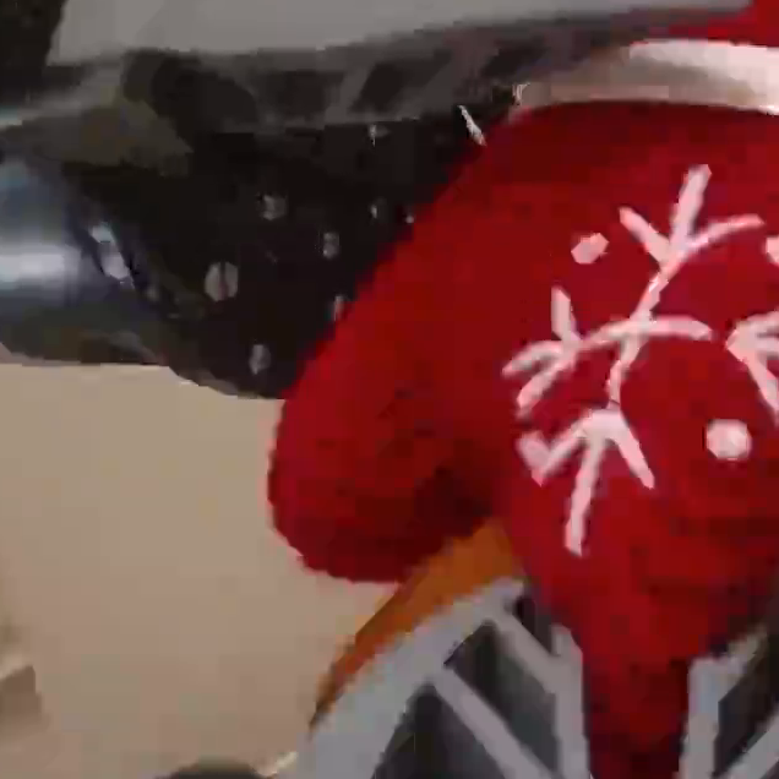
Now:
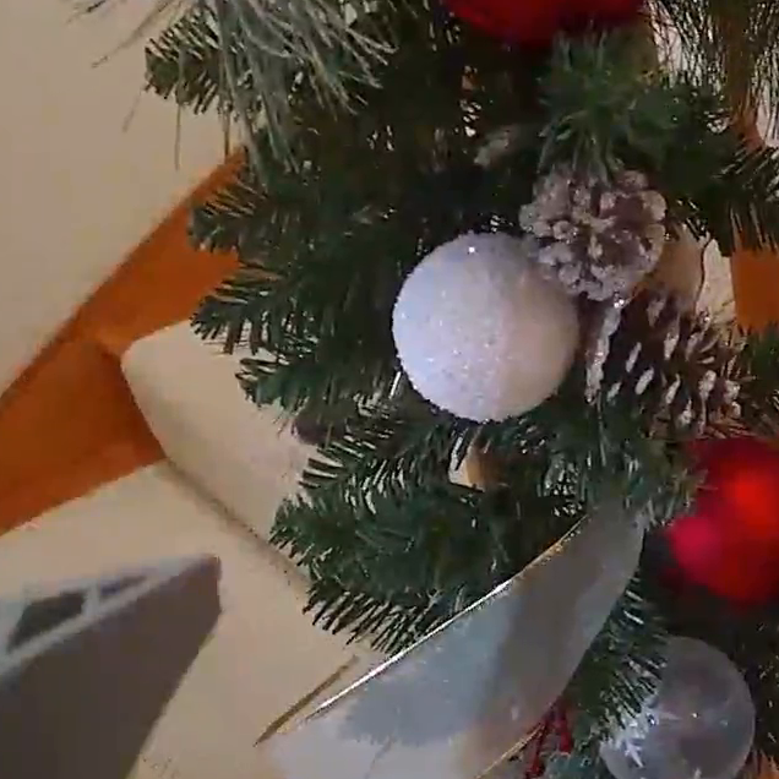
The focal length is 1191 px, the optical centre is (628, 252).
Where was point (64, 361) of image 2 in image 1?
hidden
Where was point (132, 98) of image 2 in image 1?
hidden
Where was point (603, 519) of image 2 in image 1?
out of view
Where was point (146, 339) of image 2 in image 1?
hidden
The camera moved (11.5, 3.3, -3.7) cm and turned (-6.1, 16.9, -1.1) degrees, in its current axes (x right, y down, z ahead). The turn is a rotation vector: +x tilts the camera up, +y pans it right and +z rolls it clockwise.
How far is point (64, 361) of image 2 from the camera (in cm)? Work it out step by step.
In image 1: hidden, so can't triangulate
Depth: about 176.6 cm
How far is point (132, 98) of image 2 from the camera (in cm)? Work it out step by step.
In image 1: hidden, so can't triangulate
Depth: about 179.0 cm
